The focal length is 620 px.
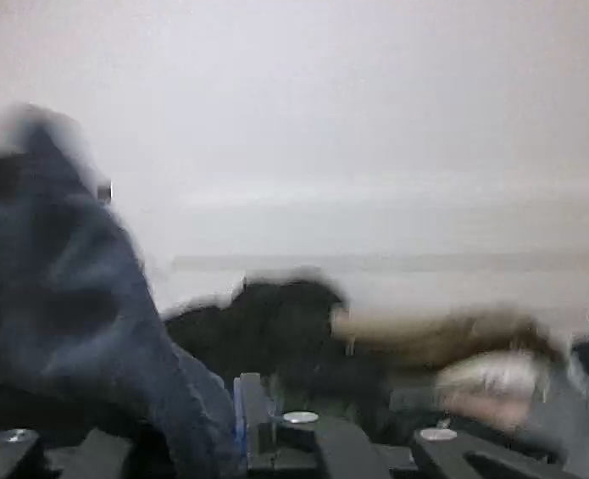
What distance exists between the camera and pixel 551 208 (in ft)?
5.79

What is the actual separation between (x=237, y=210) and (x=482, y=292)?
83.1 cm

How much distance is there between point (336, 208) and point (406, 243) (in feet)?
0.81

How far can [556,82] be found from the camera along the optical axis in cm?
176.5

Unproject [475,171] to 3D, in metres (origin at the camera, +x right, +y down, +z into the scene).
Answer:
(0.550, -0.203, 1.847)

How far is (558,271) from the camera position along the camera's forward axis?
1.75 m

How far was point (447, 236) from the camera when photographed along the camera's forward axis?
1853 mm

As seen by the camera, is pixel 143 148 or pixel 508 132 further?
pixel 143 148

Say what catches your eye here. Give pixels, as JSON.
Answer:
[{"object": "navy garment", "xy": [30, 281]}]

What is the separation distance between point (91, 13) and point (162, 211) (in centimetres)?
83.6

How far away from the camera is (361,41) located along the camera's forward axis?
6.345 feet

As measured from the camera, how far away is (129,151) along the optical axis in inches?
87.33

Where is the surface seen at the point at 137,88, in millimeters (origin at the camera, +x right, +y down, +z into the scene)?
(-564, -551, 2192)

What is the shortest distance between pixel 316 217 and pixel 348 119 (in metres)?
0.33

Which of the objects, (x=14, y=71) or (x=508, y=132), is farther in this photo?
(x=14, y=71)

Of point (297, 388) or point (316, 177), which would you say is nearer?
point (297, 388)

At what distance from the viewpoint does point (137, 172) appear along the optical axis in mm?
2214

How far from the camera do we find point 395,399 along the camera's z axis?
125.8 centimetres
